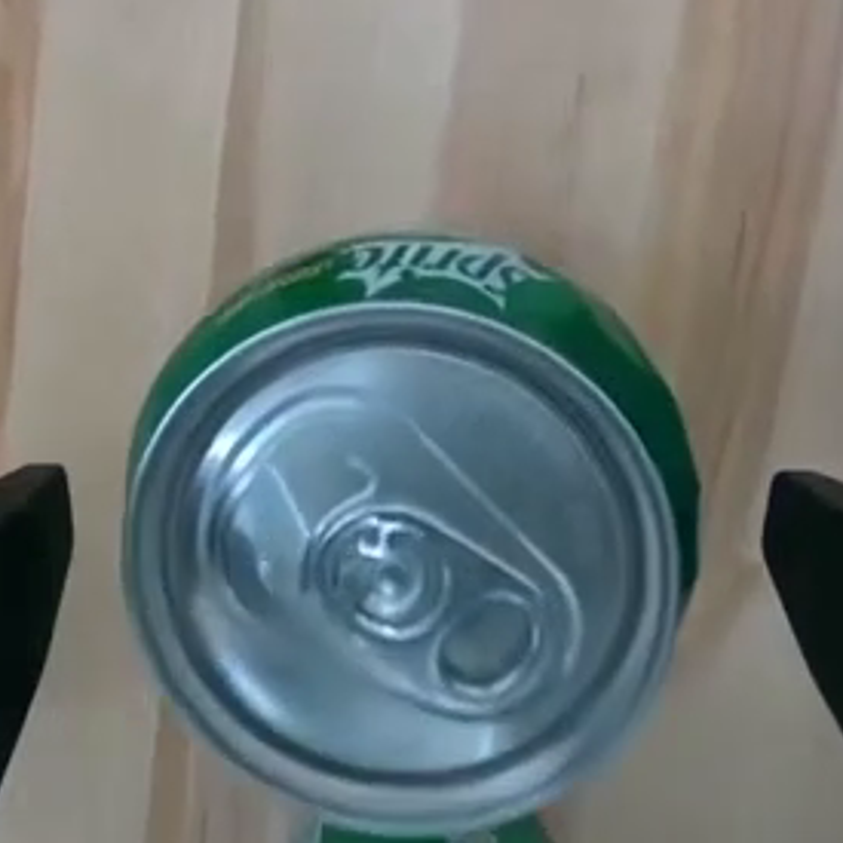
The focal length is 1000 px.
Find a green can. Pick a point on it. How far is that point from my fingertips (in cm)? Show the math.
Where the fingertips would meet: pixel (422, 510), depth ≈ 11.0 cm
Green can: pixel (412, 528), depth ≈ 9.5 cm
Ahead = object depth − fingertip depth = 9.5 − 11.0 = -1.5 cm
Right of the fingertips ≈ -0.2 cm
Down from the fingertips ≈ -0.1 cm
Straight-line distance = √(ahead² + right² + down²) = √((-1.5)² + (-0.2)² + (-0.1)²) = 1.5 cm
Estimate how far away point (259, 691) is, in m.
0.099
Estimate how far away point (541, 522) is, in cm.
9.4
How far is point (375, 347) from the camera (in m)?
0.095
